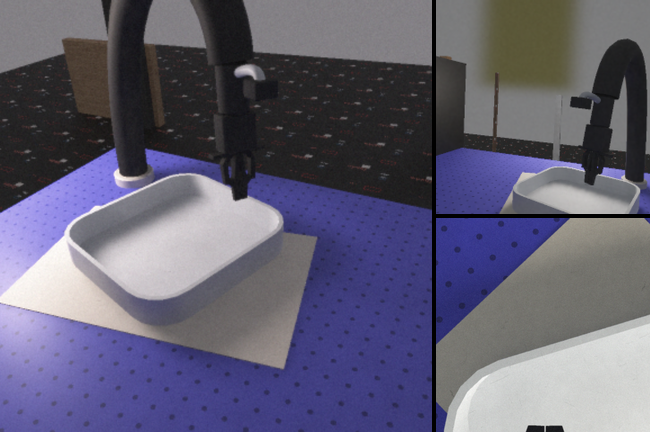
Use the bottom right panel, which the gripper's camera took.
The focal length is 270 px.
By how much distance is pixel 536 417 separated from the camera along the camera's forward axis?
275 mm

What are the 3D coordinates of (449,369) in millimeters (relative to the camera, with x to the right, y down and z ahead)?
(-98, 46, 280)

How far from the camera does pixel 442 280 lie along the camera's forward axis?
29.0 cm

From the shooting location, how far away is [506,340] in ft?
0.933

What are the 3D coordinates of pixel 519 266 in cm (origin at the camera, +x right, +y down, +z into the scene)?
(-2.5, -6.3, 29.1)

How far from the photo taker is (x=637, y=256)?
295 millimetres

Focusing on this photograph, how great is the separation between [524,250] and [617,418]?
0.669ft

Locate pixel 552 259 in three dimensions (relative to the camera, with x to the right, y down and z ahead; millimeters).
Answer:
(10, -72, 293)

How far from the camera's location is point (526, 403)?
27.6 cm

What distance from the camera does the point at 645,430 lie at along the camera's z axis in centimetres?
27.7

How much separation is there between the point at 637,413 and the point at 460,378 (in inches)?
7.39

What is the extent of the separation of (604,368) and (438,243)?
224mm

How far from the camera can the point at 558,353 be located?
11.08 inches

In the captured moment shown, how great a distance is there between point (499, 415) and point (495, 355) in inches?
2.43

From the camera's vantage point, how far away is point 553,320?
28.7 cm

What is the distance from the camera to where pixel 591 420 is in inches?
10.88

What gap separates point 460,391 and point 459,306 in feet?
0.322
